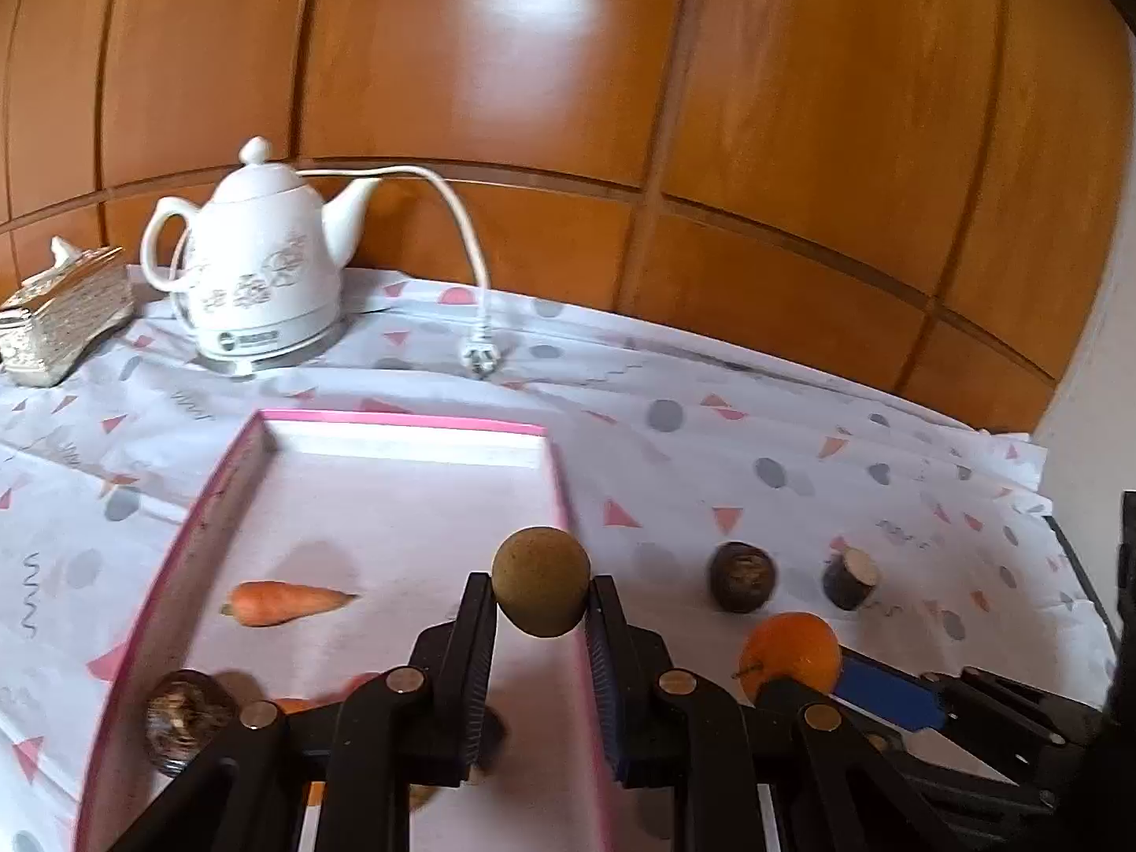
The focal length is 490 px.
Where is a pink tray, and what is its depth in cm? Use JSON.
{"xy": [399, 420], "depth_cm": 28.1}
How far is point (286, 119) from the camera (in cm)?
37.3
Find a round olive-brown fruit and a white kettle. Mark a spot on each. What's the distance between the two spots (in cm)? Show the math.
Round olive-brown fruit: at (542, 582), depth ≈ 10.8 cm
White kettle: at (257, 275), depth ≈ 31.0 cm
Offset across the image ≈ 27.6 cm
Depth offset = 31.0 − 10.8 = 20.2 cm
Total distance = √(offset across the image² + depth offset²) = √(27.6² + 20.2²) = 34.2 cm
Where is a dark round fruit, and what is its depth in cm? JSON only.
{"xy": [183, 724], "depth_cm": 11.9}
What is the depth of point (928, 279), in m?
0.403
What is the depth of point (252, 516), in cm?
23.5
